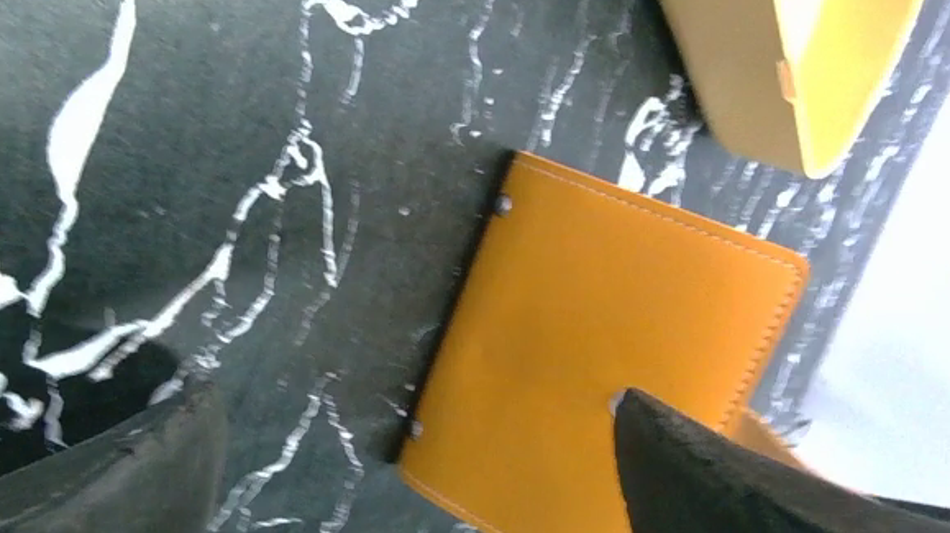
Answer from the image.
[request] From where this photo was taken, how far away is the card holder located at column 625, row 296?
Options: 82.5 cm | 39.4 cm | 18.8 cm | 8.9 cm
[reply] 18.8 cm
[request] How far is the card holder located at column 625, row 296 laterally from where the fingertips are?
Options: left by 5.5 cm | right by 5.5 cm
[reply] right by 5.5 cm
